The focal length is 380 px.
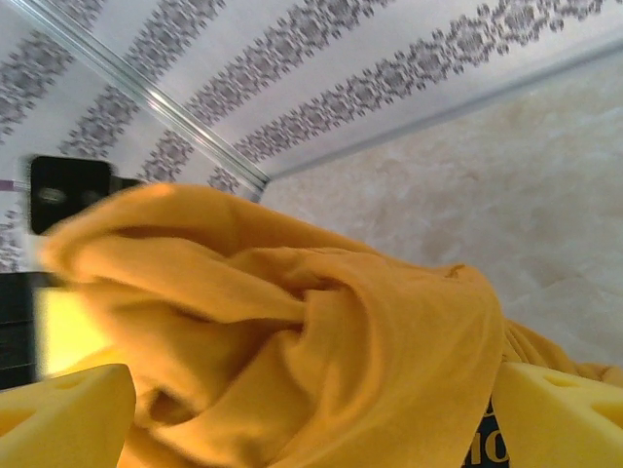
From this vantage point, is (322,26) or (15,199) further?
(15,199)

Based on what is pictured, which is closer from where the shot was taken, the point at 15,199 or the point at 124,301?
the point at 124,301

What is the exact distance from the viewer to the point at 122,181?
0.701 ft

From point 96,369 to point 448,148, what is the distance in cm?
51.1

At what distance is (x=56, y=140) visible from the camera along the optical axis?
0.681m

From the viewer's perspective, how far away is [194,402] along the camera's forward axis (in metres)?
0.125

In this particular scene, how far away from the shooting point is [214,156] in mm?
878

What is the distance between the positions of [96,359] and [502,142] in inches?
18.37

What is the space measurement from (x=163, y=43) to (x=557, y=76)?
614 mm

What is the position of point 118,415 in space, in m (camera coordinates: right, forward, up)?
(-0.044, 0.087, -0.041)

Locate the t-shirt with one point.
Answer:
[321, 331]

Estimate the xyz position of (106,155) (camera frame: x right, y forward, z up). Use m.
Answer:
(-0.397, 0.735, 0.160)

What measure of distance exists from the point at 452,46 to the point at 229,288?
503 mm

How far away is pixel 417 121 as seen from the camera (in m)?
0.617

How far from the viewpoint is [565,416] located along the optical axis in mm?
70

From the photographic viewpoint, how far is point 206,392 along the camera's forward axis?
0.409 feet

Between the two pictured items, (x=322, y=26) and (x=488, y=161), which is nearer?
(x=488, y=161)

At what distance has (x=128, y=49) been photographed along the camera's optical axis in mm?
708
